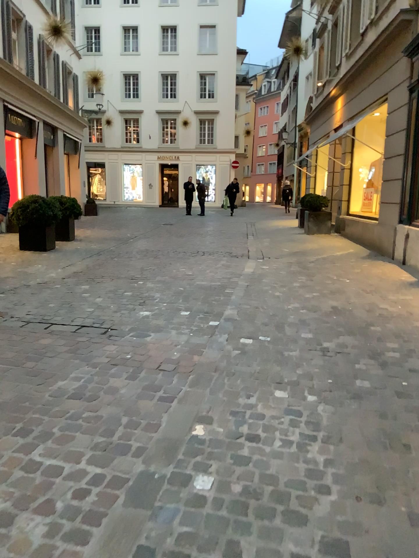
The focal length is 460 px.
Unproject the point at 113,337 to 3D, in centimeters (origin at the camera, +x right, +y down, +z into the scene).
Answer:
(-74, 51, 361)

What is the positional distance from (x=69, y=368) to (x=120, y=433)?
89 cm

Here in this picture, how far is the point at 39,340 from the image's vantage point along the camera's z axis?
353 centimetres

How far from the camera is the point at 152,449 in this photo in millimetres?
2172

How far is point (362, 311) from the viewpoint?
461 cm

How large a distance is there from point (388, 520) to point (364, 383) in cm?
124

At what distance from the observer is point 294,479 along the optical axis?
6.51 feet

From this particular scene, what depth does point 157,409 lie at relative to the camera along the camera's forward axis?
8.33 feet

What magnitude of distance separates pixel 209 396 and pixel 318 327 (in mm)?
1709

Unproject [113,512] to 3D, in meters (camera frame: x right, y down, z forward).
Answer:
(-0.36, 0.91, 1.75)

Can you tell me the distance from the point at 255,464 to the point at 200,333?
179 cm

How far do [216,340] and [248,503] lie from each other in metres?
1.89

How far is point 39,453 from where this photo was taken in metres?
2.11

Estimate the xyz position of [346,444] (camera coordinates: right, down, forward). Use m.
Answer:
(0.68, 0.84, 2.26)

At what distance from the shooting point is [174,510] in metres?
1.78

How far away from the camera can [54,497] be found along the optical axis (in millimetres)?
1827

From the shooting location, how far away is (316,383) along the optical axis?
2939 millimetres

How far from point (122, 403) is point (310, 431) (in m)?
1.03
